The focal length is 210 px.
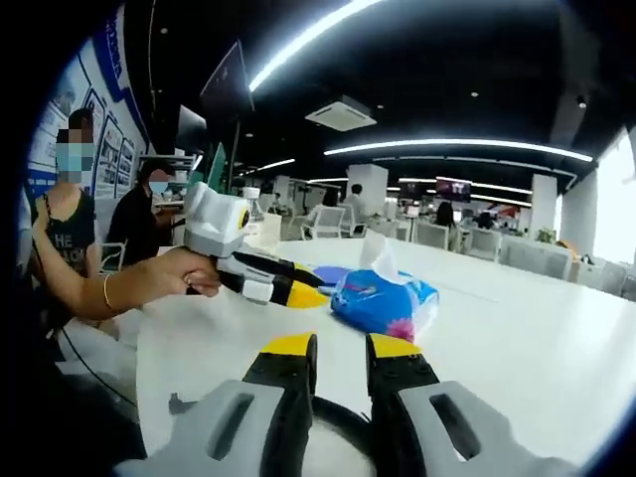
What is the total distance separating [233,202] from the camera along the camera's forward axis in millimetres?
201

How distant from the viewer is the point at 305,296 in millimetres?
230

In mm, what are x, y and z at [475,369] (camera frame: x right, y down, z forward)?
(161, 149, 173)

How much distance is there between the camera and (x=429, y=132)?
11.487 ft

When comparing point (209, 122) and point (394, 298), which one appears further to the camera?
point (209, 122)

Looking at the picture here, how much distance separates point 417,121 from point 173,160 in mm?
5068

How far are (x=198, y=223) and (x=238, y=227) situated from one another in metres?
0.047

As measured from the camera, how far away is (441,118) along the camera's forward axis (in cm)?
288.7

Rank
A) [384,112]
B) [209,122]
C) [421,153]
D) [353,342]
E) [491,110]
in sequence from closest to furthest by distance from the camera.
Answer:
[353,342] < [209,122] < [491,110] < [384,112] < [421,153]

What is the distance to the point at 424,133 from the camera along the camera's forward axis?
141.57 inches

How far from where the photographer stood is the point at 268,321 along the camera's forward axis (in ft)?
0.855

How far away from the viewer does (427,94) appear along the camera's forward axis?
2349 millimetres

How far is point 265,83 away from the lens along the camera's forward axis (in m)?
2.499

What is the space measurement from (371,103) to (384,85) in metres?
0.579

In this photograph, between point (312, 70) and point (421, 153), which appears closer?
point (312, 70)

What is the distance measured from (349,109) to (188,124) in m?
2.544

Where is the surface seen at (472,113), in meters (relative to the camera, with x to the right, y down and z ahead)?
(2.179, -2.079, 2.415)
